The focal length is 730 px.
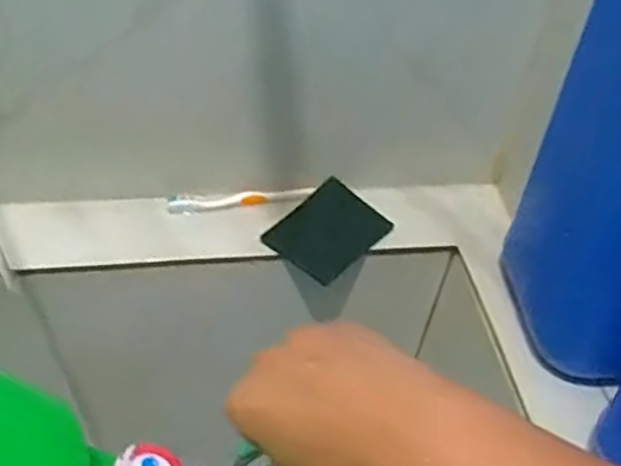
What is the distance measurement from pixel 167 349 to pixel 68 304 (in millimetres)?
94

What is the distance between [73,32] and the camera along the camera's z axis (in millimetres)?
592

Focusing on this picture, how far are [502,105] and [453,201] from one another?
0.10 m

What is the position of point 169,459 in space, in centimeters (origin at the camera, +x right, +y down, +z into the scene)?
(-8.0, 12.8, 41.4)

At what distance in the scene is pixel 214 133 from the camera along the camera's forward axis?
677 mm

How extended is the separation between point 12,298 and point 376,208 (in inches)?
13.38

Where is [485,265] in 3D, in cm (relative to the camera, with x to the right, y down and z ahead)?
(16.2, 3.0, 67.1)

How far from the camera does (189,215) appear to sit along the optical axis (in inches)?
27.45

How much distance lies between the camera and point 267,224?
68.9 centimetres

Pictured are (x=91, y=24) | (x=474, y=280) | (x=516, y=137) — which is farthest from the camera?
(x=516, y=137)

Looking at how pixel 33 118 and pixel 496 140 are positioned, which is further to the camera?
pixel 496 140

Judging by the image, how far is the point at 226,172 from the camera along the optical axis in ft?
2.35

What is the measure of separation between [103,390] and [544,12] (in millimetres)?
517

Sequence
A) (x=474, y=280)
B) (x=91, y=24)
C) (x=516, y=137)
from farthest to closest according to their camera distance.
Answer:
(x=516, y=137) → (x=474, y=280) → (x=91, y=24)

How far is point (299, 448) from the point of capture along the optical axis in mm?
300

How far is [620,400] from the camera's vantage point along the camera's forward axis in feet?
1.63

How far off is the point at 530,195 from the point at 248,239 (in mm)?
256

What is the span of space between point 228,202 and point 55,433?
0.40 m

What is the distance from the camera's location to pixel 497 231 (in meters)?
0.69

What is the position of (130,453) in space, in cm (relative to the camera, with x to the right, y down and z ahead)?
(-10.0, 12.2, 40.6)

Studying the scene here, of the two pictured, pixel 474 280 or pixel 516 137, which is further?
pixel 516 137

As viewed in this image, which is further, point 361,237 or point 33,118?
point 361,237

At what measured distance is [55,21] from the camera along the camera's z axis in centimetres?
58.6
